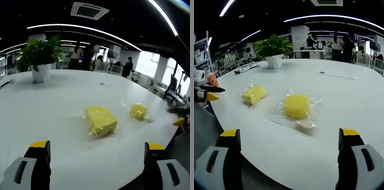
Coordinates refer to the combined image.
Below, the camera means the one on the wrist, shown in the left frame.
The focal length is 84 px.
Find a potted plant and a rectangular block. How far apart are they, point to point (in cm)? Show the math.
Potted plant: at (40, 59), depth ~ 37.1 cm
Rectangular block: at (100, 120), depth ~ 21.7 cm
Offset across the image ~ 48.0 cm
Depth offset = 37.1 - 21.7 = 15.4 cm
Straight-line distance = sqrt(offset across the image**2 + depth offset**2) = sqrt(48.0**2 + 15.4**2) = 50.4 cm
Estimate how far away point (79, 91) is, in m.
0.450
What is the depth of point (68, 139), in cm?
19.0
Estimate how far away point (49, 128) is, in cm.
20.0
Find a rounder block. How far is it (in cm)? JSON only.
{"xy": [138, 111], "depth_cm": 31.3}
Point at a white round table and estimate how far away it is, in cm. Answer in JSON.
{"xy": [26, 114], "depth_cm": 20.9}
